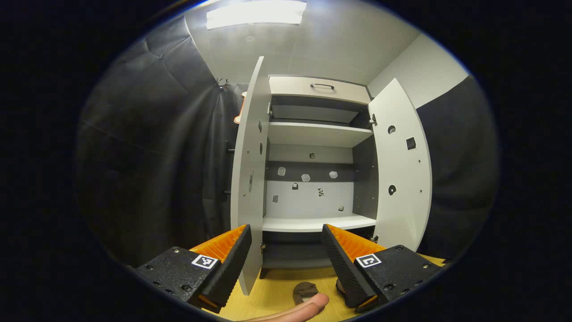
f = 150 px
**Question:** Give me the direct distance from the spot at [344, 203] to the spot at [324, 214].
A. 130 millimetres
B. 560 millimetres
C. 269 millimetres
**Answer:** A

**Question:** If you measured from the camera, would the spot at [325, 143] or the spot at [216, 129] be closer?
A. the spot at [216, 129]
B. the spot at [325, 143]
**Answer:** B

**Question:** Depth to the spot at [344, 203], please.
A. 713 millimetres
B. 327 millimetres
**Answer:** A

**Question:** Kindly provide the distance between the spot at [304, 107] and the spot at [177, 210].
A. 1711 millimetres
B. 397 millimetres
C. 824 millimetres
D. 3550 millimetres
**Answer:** C

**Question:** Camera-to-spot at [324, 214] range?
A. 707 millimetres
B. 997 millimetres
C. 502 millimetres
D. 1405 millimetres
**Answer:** A

